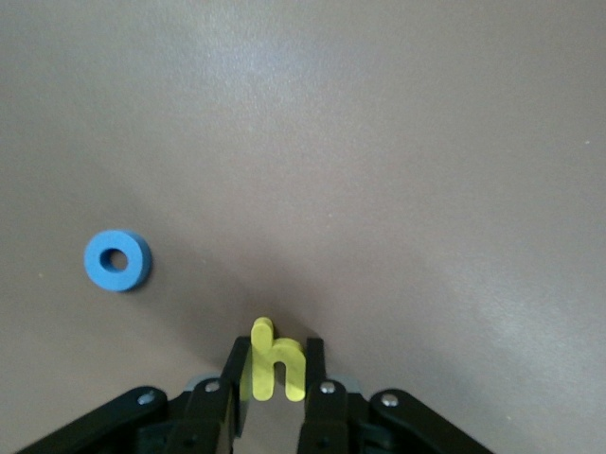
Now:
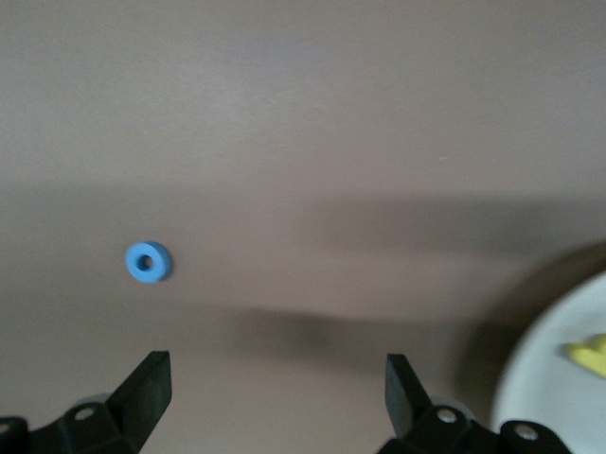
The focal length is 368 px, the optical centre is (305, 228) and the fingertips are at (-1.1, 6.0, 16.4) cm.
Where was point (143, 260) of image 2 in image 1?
[112, 256]
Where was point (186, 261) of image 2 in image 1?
[167, 275]
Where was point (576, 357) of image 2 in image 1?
out of view
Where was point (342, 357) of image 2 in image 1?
out of view
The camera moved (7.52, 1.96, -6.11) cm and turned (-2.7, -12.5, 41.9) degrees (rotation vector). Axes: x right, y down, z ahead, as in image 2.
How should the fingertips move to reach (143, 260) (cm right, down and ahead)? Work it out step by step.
Same point in image 1: (112, 256)
Lens distortion: small
Without the rotation = (112, 256) rotated by (2.7, 12.5, -41.9) degrees = (255, 324)
Disparity in x = 255 - 143 = 112 px
Pixels from centre = 255 - 305 = -50 px
Depth = (focal length * move right - pixels from centre * move ahead) / disparity = (368 * 7.52 - (-50) * (-6.11)) / 112 = (2767.36 - 305.5) / 112 = 2461.86 / 112 = 22.0 cm
Right of the camera = (x - centre x) * depth / focal length = (143 - 305) * 22.0 / 368 = -9.7 cm
Down from the camera = (y - centre y) * depth / focal length = (260 - 228) * 22.0 / 368 = 1.9 cm
Offset = (right, down, depth) - fingertips = (-9.7, 1.9, 22.0) - (-1.1, 6.0, 16.4) = (-8.6, -4.1, 5.6) cm
Between the fingers? no
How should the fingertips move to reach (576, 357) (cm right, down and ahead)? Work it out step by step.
Same point in image 1: out of view, so can't triangulate
Depth ≈ 19.3 cm
Right of the camera ≈ 14.4 cm
Down from the camera ≈ 6.9 cm
Offset = (right, down, depth) - fingertips = (14.4, 6.9, 19.3) - (-1.1, 6.0, 16.4) = (15.5, 0.9, 2.9) cm
Between the fingers? no
